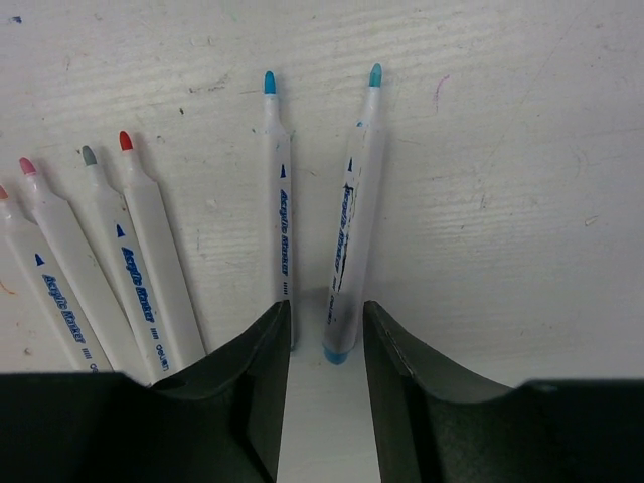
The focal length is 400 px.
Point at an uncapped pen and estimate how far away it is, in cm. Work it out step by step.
Pixel: (348, 231)
Edges: (335, 363), (379, 63)
Apparent size = √((379 − 335)² + (363 − 63)²) = 303 px
Actual size ≈ 11.3 cm
Depth = focal length × actual size ÷ apparent size = 400 × 11.3 ÷ 303 = 14.9 cm
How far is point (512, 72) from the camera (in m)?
0.133
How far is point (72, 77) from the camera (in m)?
0.146
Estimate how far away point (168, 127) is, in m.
0.148
